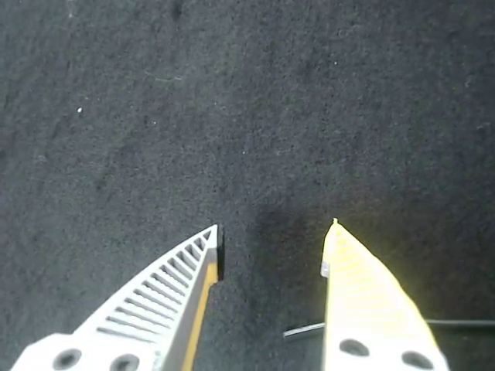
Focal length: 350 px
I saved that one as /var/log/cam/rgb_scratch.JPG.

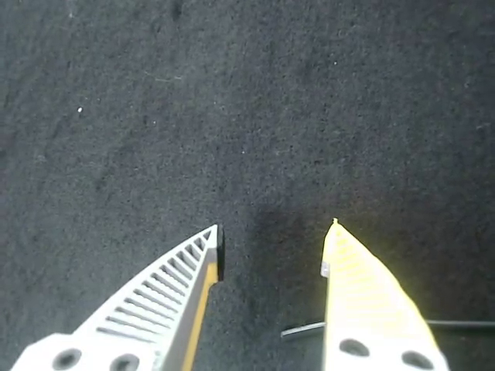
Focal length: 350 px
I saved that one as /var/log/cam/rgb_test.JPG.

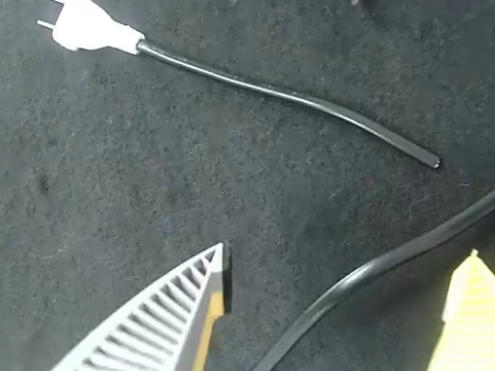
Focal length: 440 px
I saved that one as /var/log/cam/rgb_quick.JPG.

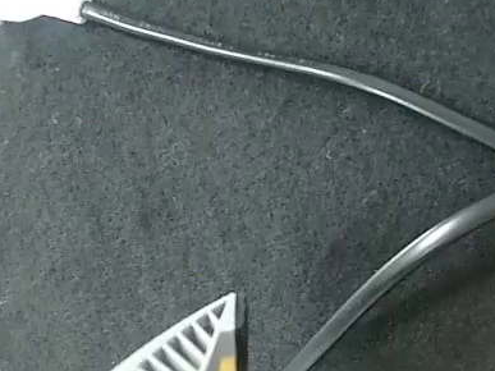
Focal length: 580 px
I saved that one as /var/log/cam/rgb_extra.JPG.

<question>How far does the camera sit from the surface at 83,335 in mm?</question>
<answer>169 millimeters</answer>
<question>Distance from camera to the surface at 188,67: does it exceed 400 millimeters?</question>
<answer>no</answer>
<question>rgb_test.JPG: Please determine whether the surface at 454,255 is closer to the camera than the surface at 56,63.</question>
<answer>yes</answer>
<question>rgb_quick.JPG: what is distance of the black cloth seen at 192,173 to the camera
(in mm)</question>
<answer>175 millimeters</answer>
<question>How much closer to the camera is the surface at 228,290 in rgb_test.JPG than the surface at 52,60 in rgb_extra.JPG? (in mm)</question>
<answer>47 millimeters</answer>
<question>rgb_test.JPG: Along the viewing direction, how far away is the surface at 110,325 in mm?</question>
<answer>79 millimeters</answer>
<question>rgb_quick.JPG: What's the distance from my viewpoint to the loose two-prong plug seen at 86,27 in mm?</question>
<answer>192 millimeters</answer>
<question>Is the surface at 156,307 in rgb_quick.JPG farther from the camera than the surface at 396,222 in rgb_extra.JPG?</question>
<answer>no</answer>
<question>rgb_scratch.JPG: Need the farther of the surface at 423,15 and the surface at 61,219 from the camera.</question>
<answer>the surface at 61,219</answer>
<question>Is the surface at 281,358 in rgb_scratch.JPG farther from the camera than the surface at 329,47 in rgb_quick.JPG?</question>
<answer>no</answer>
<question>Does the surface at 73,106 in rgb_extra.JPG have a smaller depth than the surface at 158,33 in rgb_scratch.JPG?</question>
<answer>no</answer>
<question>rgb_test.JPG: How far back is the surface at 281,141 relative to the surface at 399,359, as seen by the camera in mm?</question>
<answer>70 millimeters</answer>
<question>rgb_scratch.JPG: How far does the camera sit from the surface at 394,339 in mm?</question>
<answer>74 millimeters</answer>
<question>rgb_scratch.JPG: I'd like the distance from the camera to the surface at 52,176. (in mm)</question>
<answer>164 millimeters</answer>
